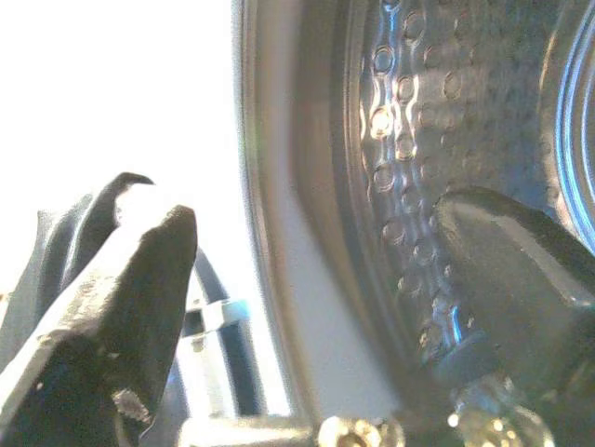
Is pixel column 557, row 148 at a shallower depth than pixel column 514, row 216? True or false?
False.
Estimate the distance that separates pixel column 557, row 148 and pixel column 552, row 85. Answer in a sentence.
That's roughly 0.077 m.
Give the 3D distance separating pixel column 80, row 285 and pixel column 448, row 196. Tell me briefly.
About 0.079 m apart.
Report the depth value at pixel column 448, row 196. Answer in a sentence.
It's 0.090 m away.
Say whether pixel column 548, row 55 is located less than 0.3 m from the camera that shot this. True or false?
False.
Estimate, in the real 3D scene, the distance from pixel column 548, row 55 to pixel column 521, row 299. Tell me briefly.
Roughly 0.485 m.
Could you check which is nearer to the camera, pixel column 552, row 85 or pixel column 521, row 299? Answer in a sentence.
Pretty sure it's pixel column 521, row 299.
For this image, determine the depth of pixel column 80, row 285. Answer in a sentence.
I'd say 0.062 m.
